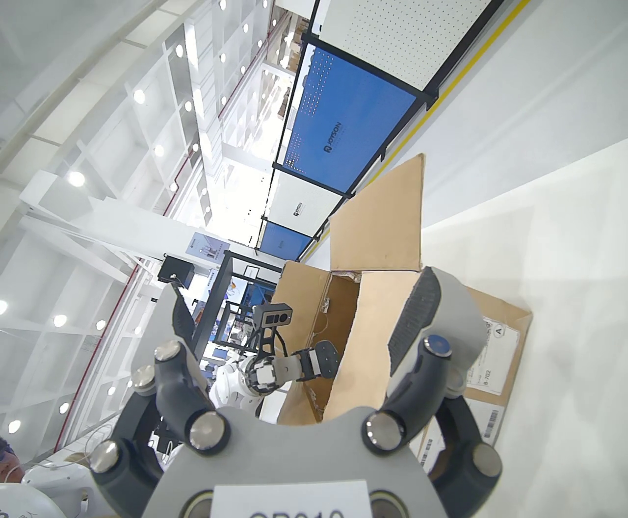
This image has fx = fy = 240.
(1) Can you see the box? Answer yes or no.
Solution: Yes
